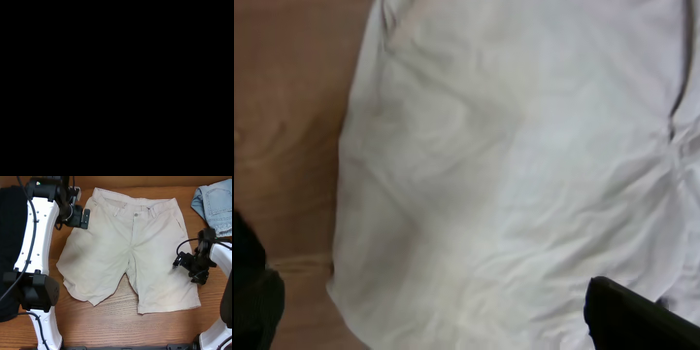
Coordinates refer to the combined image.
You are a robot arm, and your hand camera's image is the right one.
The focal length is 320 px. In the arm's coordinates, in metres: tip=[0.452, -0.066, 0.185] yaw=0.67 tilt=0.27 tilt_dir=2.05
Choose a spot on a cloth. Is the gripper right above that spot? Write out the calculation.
Cloth: at (513, 166)
Spot straight below the gripper: (424, 172)
Gap right in the picture ≈ 0.082 m
Gap up in the picture ≈ 0.008 m
Picture right, in the arm's axes = (cos(yaw), sin(yaw)) = (cos(0.67), sin(0.67)) = (0.784, 0.621)
Picture up, in the arm's axes = (-sin(yaw), cos(yaw)) = (-0.621, 0.784)
Move = gap right × picture right + gap up × picture up = 0.082 × (0.784, 0.621) + 0.008 × (-0.621, 0.784) = (0.059, 0.057) m
Target = tip + move = (0.452, -0.066) + (0.059, 0.057) = (0.511, -0.009) m
Length of the move = √(0.059² + 0.057²) = 0.082 m
Lined up (within 0.02 m)? 0.082 ≥ 0.02, so no
